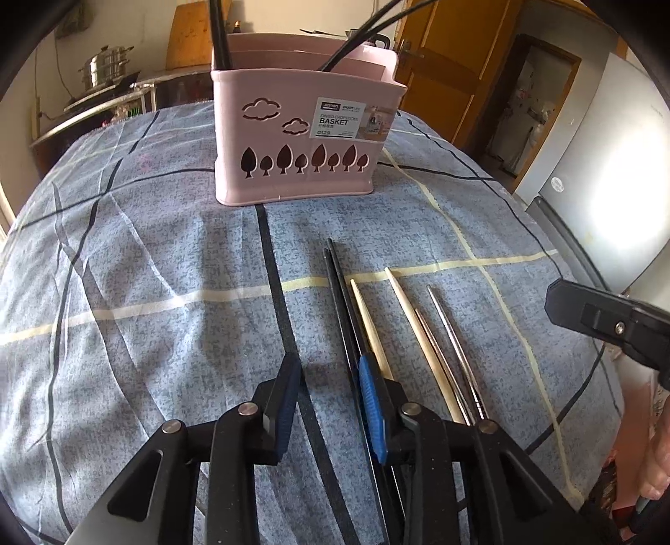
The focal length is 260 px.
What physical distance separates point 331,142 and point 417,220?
0.101m

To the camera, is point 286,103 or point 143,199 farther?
point 143,199

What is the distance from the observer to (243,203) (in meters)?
0.186

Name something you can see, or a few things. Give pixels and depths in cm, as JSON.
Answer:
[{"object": "black chopsticks", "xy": [339, 285], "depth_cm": 15.7}, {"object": "blue checked tablecloth", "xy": [147, 294], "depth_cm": 12.6}, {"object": "pink basket", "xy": [302, 138], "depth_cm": 16.4}]

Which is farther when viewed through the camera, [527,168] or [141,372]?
[527,168]

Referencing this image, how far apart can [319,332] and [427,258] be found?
106 millimetres

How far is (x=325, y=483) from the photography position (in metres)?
0.095

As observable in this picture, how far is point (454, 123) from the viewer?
128.1cm

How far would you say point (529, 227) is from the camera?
0.895 feet

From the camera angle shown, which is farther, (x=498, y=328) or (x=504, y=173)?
(x=504, y=173)

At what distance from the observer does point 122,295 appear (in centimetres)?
12.1

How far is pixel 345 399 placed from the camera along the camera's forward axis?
0.120 m

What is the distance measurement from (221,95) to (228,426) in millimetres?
177

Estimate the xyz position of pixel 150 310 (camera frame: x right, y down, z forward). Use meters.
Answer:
(-0.105, 0.009, 0.121)

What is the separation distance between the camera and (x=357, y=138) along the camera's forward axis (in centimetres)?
17.8

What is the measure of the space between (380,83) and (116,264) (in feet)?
0.740

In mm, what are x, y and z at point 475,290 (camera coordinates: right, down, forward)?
(112, -3, 179)

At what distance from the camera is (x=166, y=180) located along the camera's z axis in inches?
7.40
